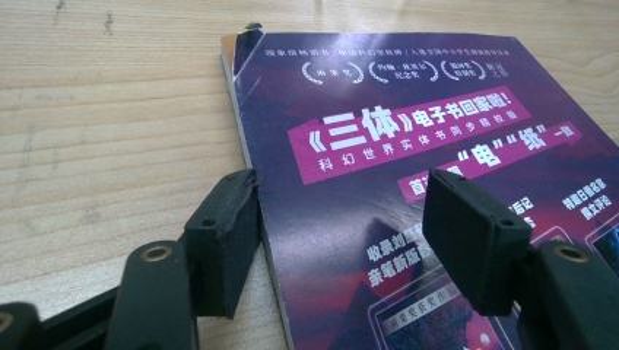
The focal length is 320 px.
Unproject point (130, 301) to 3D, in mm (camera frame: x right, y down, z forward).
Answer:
(-30, 21, 52)

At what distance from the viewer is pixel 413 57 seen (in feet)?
0.540

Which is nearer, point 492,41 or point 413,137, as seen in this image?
point 413,137

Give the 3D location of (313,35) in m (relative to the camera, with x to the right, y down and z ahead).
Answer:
(0.002, -0.065, 0.149)

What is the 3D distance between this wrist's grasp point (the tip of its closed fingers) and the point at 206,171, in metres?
0.050

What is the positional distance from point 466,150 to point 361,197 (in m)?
0.069

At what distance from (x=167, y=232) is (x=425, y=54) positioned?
15.2cm

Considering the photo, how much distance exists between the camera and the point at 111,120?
12.1 cm

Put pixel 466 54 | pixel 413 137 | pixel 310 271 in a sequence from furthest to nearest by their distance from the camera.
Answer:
pixel 466 54 → pixel 413 137 → pixel 310 271

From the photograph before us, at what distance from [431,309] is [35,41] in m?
0.187

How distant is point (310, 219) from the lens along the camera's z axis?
90mm

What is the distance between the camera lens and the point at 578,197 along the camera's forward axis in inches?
5.32

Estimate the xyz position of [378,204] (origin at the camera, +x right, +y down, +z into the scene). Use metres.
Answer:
(0.022, 0.009, 0.097)

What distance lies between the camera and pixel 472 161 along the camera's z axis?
0.433 feet

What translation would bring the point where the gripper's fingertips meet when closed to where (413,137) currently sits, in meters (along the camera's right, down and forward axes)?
(0.030, -0.021, 0.010)

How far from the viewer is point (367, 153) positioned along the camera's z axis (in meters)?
0.108

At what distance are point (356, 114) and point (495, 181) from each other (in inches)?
2.54

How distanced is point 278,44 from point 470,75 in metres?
0.106

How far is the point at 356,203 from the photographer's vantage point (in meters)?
0.096

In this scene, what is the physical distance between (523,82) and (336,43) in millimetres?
112

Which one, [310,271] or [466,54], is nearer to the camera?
[310,271]

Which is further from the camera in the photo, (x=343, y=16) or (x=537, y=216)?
(x=343, y=16)

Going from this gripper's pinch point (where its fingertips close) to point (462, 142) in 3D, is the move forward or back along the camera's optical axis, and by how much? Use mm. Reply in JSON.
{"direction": "forward", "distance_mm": 27}

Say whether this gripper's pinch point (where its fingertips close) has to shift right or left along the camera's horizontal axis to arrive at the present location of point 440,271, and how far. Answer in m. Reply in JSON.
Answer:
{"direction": "right", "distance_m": 0.027}

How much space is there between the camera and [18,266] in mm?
90

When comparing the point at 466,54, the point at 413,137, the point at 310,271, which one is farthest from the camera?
the point at 466,54

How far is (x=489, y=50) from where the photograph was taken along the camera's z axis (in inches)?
7.39
